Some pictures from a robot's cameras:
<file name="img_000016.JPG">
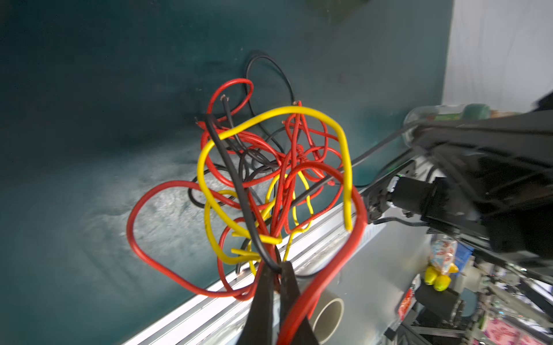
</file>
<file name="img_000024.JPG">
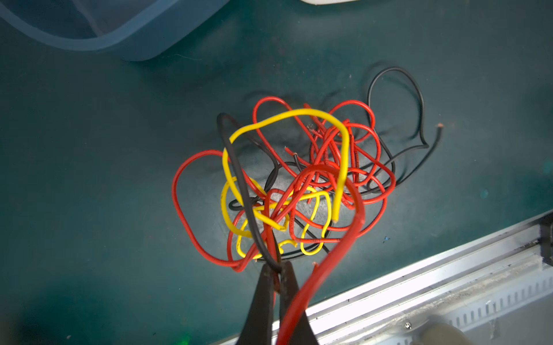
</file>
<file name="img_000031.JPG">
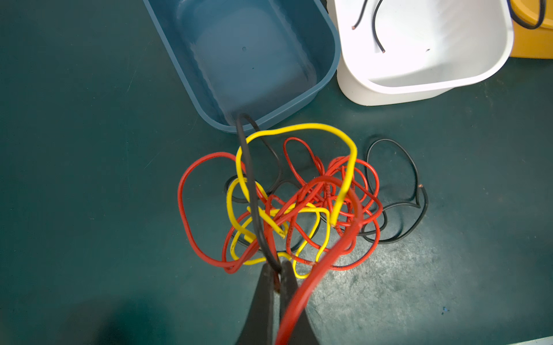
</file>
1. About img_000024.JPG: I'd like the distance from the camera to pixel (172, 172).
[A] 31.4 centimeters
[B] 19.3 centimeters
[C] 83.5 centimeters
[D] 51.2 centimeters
[B] 19.3 centimeters
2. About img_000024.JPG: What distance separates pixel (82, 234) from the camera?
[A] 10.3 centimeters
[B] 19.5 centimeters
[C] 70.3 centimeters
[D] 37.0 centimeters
[B] 19.5 centimeters
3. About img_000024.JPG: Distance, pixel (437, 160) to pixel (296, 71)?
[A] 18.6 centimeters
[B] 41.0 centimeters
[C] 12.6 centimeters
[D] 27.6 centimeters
[A] 18.6 centimeters
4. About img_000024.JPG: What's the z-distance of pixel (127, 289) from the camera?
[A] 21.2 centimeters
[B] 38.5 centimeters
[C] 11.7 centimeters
[A] 21.2 centimeters
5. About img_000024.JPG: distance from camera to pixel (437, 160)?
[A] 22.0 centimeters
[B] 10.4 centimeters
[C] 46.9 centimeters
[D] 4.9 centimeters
[A] 22.0 centimeters
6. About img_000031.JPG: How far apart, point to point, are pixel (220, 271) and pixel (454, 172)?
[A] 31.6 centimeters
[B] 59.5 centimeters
[A] 31.6 centimeters
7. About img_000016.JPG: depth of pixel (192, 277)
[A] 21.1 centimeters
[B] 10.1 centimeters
[A] 21.1 centimeters
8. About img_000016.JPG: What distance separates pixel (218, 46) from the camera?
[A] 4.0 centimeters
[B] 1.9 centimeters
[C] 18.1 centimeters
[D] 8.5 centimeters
[C] 18.1 centimeters
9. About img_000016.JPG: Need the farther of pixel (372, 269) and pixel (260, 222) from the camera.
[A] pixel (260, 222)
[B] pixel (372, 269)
[B] pixel (372, 269)
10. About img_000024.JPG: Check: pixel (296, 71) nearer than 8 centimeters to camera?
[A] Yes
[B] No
[B] No
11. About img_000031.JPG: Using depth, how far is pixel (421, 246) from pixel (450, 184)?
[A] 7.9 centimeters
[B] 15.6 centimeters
[A] 7.9 centimeters
